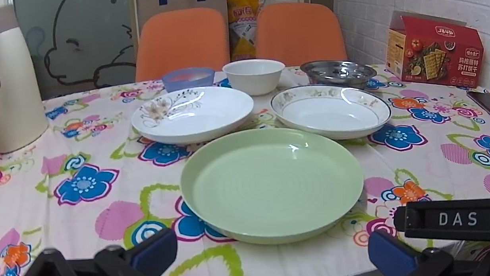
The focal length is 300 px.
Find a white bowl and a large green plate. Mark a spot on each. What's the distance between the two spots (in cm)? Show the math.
White bowl: pixel (254, 76), depth ≈ 48.2 cm
Large green plate: pixel (272, 183), depth ≈ 30.2 cm
Offset across the image ≈ 16.7 cm
Depth offset = 48.2 − 30.2 = 18.0 cm
Distance = √(offset across the image² + depth offset²) = √(16.7² + 18.0²) = 24.6 cm
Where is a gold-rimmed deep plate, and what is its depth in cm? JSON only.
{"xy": [330, 110], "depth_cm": 45.9}
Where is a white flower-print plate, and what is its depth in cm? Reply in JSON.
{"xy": [192, 113], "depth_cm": 45.3}
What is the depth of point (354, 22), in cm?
126.3
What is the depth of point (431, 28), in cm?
57.2
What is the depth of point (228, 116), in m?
0.445
